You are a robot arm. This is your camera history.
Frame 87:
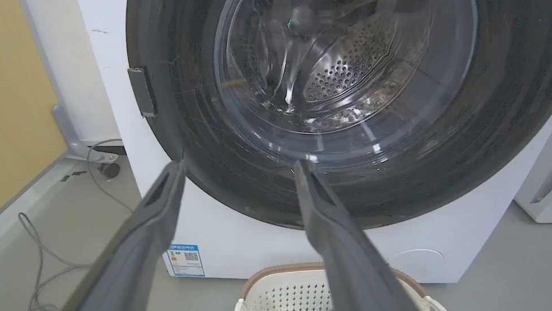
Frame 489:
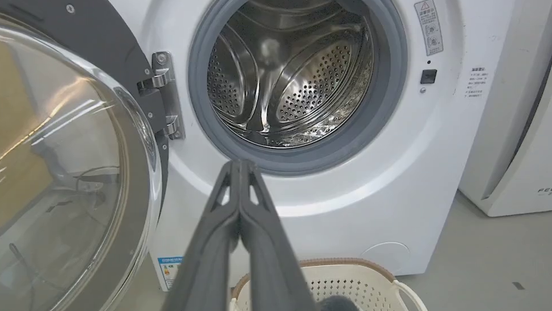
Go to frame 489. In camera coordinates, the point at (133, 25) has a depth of 35.1 cm.
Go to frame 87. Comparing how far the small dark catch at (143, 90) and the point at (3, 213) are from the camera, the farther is the point at (3, 213).
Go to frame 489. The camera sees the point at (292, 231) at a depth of 55.3 cm.
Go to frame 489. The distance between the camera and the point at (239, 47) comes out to 74.3 cm.
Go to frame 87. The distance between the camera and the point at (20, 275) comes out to 61.0 cm.
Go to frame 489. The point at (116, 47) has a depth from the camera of 29.1 cm.
